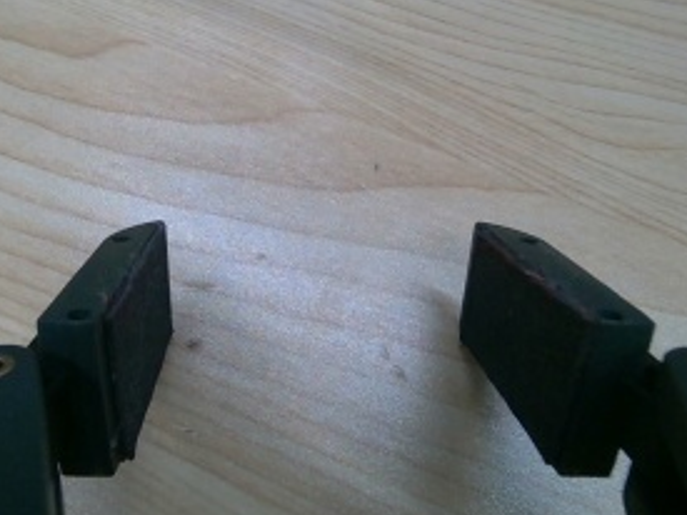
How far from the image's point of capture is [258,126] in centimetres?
12.9

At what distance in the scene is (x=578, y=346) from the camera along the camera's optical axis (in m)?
0.068

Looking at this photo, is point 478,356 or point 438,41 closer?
point 478,356

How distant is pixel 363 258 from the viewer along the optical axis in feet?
0.379

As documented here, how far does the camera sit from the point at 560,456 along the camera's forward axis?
0.240 ft

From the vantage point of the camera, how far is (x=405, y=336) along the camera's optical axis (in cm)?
10.9

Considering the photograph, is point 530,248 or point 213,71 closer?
point 530,248

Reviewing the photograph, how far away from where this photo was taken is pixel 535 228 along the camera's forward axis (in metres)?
0.125

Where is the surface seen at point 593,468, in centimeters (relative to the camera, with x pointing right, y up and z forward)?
(3.1, -2.7, 7.4)

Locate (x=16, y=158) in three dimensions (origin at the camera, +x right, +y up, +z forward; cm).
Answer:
(-7.7, 2.3, 11.7)

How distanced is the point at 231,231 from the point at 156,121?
37 mm

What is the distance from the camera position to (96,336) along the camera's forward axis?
0.059 m

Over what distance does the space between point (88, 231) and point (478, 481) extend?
91mm

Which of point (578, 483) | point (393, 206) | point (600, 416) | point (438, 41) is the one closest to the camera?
point (600, 416)

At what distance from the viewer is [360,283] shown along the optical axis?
113mm

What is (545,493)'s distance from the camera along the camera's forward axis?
9.9cm

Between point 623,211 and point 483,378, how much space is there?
0.054 metres

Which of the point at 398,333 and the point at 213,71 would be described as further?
the point at 213,71

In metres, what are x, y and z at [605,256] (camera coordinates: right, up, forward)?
(0.055, 0.000, 0.124)

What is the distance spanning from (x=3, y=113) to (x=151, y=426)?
87 millimetres

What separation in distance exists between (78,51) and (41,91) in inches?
0.64

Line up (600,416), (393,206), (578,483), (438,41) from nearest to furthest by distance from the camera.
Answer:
(600,416), (578,483), (393,206), (438,41)

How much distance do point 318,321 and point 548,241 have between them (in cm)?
5.4
